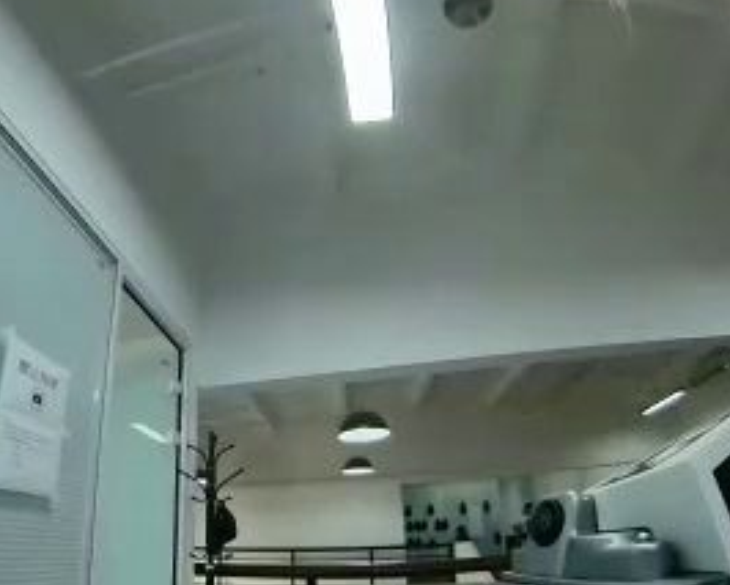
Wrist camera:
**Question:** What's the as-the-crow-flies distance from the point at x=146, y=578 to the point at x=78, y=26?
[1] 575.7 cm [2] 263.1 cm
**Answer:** 2

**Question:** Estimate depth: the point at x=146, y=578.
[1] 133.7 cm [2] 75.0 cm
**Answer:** 1

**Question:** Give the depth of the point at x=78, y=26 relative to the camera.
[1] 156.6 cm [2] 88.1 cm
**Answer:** 1

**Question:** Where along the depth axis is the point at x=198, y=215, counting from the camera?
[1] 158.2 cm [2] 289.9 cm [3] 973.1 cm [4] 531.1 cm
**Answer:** 2

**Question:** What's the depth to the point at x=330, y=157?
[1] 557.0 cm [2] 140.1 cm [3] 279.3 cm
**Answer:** 3

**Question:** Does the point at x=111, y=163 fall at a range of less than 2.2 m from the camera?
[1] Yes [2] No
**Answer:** 1

